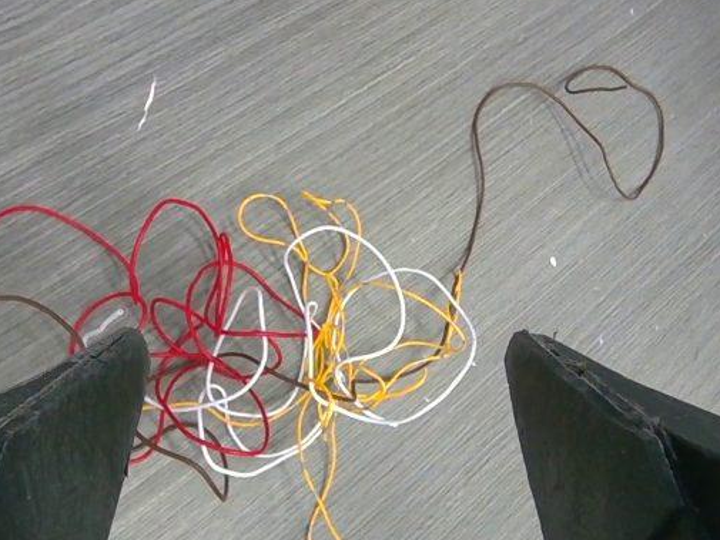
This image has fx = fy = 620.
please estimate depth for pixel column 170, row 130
10.9 in
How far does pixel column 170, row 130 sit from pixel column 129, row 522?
6.9 in
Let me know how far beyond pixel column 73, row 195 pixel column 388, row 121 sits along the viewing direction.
2.5 in
